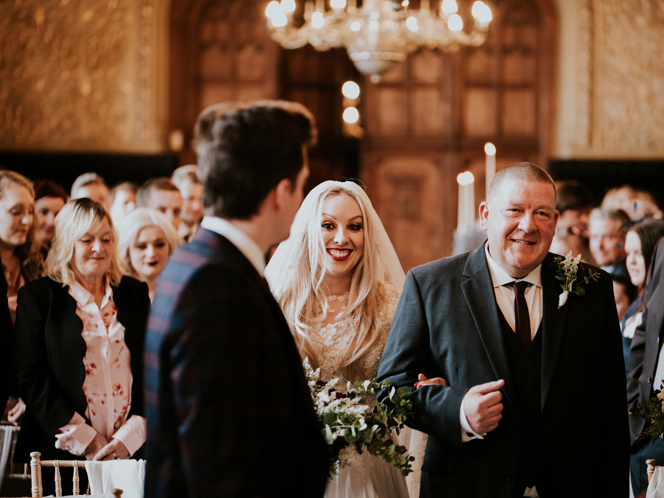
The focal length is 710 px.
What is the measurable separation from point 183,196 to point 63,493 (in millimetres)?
3206

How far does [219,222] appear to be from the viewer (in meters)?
1.70

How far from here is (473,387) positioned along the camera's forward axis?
2263 mm

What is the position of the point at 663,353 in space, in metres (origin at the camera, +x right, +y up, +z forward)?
(1.60, -0.50, 3.39)

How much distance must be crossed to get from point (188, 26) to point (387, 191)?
3316mm

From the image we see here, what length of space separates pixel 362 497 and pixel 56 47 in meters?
7.63

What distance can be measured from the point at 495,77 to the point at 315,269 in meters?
6.64

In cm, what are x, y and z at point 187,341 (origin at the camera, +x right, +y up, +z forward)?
(-31, -20, 154)

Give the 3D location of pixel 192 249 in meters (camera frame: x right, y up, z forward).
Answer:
(-0.32, 0.00, 1.66)

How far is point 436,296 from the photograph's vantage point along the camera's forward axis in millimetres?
2550

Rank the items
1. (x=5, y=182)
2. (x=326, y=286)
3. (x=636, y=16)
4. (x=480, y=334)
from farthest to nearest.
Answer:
(x=636, y=16) → (x=5, y=182) → (x=326, y=286) → (x=480, y=334)

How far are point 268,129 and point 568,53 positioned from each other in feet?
26.6

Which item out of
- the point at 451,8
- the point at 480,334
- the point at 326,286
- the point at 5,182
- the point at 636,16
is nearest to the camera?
the point at 480,334

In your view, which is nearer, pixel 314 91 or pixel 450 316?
pixel 450 316

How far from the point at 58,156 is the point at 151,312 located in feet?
25.6

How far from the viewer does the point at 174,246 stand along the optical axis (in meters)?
4.78

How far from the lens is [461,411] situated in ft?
7.43

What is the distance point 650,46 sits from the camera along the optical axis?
8.64 meters

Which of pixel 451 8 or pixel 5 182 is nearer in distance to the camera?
pixel 5 182

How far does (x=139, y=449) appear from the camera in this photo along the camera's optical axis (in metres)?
3.46

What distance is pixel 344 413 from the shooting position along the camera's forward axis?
2.38 m

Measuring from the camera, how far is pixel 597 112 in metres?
8.79
